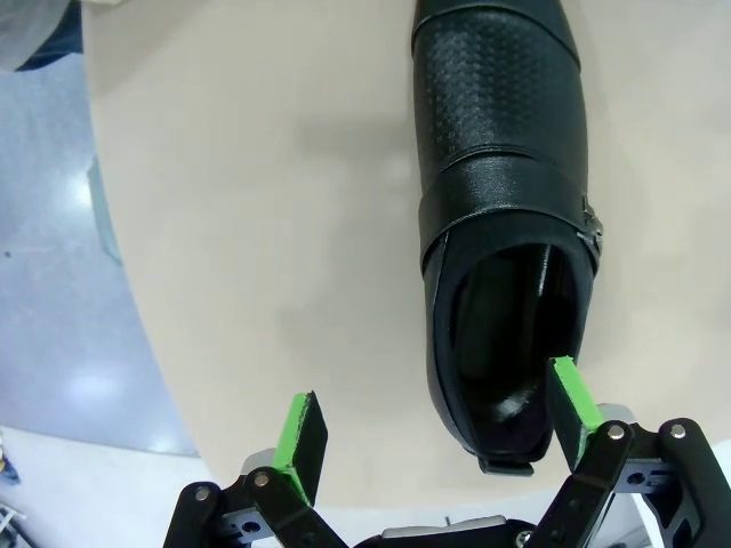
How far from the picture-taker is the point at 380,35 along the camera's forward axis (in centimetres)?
19.6

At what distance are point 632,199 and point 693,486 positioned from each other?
0.202 metres

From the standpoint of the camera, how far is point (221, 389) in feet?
0.952

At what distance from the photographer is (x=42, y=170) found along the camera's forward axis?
1199mm

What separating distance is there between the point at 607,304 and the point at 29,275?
6.575ft

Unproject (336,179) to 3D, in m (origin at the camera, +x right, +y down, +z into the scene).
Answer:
(-0.018, -0.056, 0.227)

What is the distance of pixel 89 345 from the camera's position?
1.478 meters

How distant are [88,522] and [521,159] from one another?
328.2cm

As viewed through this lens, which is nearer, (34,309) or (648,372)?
(648,372)

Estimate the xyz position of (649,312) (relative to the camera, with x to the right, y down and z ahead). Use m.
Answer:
(0.195, 0.022, 0.242)

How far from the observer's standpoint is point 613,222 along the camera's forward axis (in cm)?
22.2

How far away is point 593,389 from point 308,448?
24.0cm

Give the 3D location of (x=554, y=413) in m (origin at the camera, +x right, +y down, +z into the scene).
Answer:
(0.059, 0.042, 0.117)

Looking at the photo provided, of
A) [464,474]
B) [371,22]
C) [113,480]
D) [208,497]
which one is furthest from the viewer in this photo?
[113,480]

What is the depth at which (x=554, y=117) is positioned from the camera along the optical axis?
0.498 feet

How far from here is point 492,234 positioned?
0.133 meters

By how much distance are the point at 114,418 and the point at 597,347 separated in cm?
202.4

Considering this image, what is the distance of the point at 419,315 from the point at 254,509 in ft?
0.594

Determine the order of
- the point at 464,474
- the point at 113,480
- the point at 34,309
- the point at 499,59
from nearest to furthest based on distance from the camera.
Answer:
the point at 499,59 < the point at 464,474 < the point at 34,309 < the point at 113,480

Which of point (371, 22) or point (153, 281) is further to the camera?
point (153, 281)

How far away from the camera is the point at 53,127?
3.716ft

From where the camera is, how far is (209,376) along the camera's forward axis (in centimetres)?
28.6

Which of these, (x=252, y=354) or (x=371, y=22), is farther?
(x=252, y=354)
